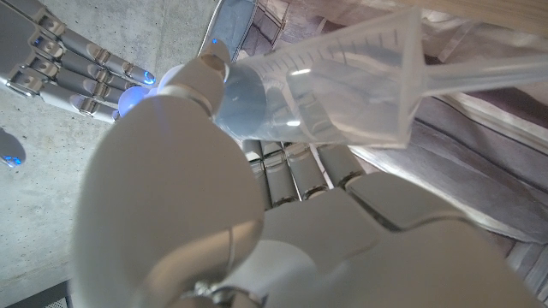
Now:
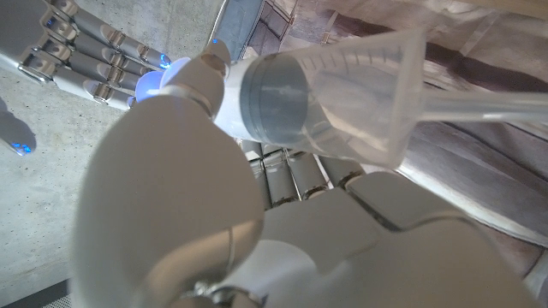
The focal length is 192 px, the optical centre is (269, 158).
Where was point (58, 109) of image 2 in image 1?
[50, 111]
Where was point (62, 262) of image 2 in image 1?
[54, 266]
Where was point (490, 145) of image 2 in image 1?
[466, 145]
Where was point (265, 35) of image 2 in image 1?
[258, 39]
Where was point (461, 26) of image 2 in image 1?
[439, 34]
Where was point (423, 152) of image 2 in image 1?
[406, 152]
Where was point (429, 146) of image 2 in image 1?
[411, 147]
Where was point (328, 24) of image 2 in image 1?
[317, 30]
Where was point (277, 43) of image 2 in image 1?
[269, 47]
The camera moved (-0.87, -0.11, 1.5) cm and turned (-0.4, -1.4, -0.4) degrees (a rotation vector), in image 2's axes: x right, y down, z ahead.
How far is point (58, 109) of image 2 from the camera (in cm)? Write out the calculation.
Same point in image 1: (50, 111)
Lens distortion: small
With the camera's turn undone = (50, 111) rotated by (0.4, 1.4, 0.4) degrees = (60, 109)
Parallax in x = 60 − 58 = 2 px, too small to triangulate
Depth by eye ≈ 64.5 cm
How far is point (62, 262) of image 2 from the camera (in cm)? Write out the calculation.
Same point in image 1: (54, 266)
Lens distortion: small, but non-square pixels can throw off triangulation
Depth by eye ≈ 95.6 cm
